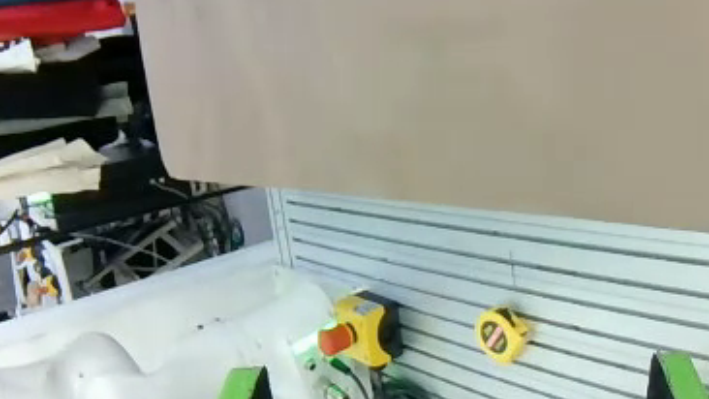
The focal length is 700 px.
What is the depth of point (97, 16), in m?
1.723
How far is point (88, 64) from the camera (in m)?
1.737
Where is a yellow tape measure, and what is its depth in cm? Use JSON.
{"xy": [502, 334], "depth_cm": 75.8}
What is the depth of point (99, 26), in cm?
173.4
